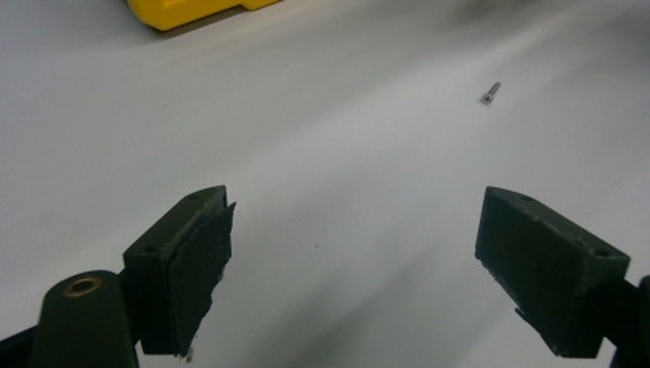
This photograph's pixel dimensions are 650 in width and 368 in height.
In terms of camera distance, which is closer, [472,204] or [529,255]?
[529,255]

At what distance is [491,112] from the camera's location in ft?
0.69

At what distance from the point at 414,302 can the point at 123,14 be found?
0.28m

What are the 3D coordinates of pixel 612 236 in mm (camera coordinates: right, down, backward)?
(145, 27, -166)

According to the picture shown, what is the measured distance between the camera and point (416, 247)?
0.16 m

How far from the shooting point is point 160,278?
6.3cm

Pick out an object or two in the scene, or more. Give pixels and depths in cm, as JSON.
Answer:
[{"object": "screw", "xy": [491, 92], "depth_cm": 21.8}]

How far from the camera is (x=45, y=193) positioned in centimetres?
17.0

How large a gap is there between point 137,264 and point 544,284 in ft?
0.28

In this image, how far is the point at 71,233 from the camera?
0.524ft

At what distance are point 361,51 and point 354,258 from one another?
152 millimetres

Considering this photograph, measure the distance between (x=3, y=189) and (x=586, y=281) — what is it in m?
0.24

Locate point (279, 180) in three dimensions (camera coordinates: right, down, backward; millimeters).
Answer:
(-24, -2, -179)

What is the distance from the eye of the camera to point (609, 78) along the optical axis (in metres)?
0.23

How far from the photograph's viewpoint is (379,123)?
0.661 ft

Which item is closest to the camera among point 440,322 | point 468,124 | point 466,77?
point 440,322

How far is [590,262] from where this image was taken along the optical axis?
65 millimetres

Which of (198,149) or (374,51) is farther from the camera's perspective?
(374,51)
